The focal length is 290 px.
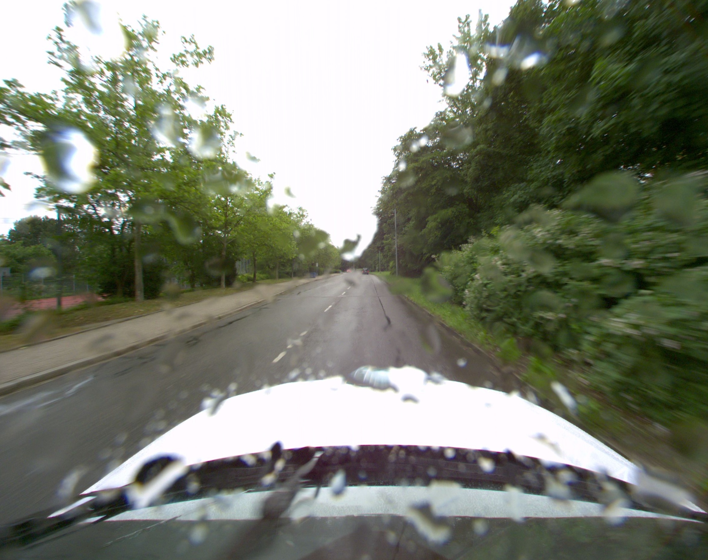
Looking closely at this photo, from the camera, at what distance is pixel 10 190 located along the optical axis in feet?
47.5

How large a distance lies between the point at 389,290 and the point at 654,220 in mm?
16326

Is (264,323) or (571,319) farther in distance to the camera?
(264,323)

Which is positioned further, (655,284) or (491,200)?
(491,200)

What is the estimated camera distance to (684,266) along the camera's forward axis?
9.92 feet

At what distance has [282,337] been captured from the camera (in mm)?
6663

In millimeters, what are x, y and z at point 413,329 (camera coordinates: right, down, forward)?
(1531, 1240, 7470)

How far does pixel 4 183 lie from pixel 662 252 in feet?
68.3

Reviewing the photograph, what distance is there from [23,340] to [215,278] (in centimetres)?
2082

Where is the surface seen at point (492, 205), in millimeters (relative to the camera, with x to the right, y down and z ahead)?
(8261, -4408, 16912)

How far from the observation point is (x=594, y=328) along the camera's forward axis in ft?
10.1

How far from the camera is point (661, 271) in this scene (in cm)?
307

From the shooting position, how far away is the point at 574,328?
3582 millimetres

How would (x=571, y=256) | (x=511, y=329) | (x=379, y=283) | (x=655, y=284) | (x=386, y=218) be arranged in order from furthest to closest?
(x=386, y=218) > (x=379, y=283) > (x=511, y=329) > (x=571, y=256) > (x=655, y=284)

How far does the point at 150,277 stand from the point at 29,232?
188 ft

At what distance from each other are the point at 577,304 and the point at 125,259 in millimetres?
16409

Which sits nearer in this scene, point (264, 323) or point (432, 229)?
point (264, 323)

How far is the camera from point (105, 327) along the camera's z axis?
27.5 feet

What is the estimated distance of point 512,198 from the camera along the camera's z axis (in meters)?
11.9

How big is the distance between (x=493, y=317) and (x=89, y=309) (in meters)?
14.7

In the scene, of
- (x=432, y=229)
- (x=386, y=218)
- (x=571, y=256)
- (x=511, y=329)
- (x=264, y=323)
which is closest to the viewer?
(x=571, y=256)

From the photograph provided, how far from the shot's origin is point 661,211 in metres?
3.70

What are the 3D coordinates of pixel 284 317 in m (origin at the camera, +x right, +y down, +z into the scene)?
(-2.21, 1.17, 9.55)
